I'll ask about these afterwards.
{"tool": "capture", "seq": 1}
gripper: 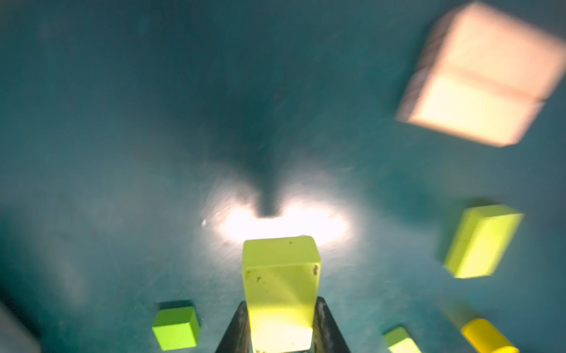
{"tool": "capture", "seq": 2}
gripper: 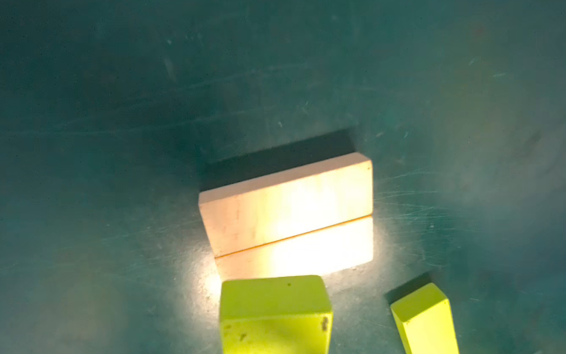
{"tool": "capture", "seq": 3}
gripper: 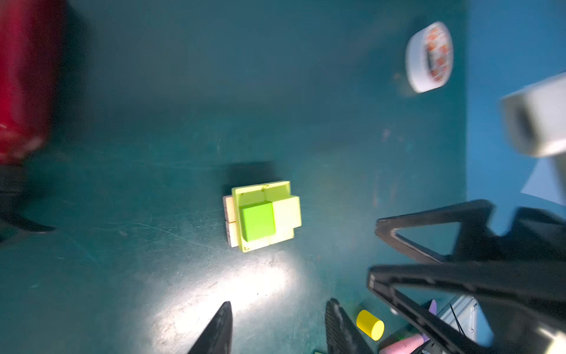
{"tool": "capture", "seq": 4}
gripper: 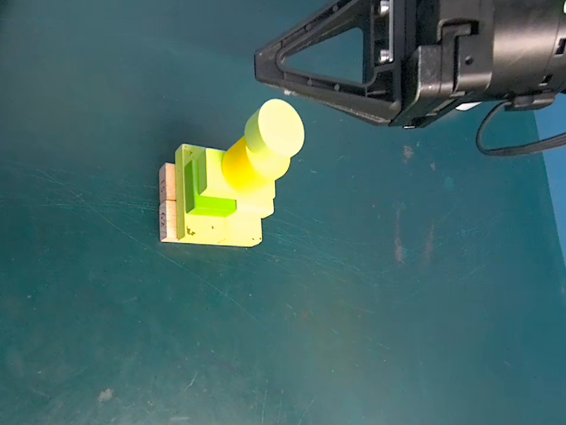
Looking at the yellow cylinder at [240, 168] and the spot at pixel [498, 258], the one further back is the spot at pixel [498, 258].
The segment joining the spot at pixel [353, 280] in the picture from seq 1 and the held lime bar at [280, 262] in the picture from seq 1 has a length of 5.4 inches.
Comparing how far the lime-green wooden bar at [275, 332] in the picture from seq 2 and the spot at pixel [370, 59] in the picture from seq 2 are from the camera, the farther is the spot at pixel [370, 59] in the picture from seq 2.
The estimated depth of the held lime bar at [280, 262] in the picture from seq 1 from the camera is 3.1 inches.
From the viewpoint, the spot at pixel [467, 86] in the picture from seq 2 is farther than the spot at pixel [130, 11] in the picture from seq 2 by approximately 1.5 inches.
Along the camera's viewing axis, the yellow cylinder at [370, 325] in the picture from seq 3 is 12.4 inches out.
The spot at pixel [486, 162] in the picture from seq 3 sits 18.0 inches from the camera.
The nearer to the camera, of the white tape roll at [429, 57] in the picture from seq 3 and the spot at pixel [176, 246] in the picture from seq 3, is the spot at pixel [176, 246] in the picture from seq 3.
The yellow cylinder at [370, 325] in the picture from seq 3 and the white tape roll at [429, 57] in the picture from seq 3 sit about 17.4 inches from each other.
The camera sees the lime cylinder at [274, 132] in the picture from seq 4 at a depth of 8.7 inches.
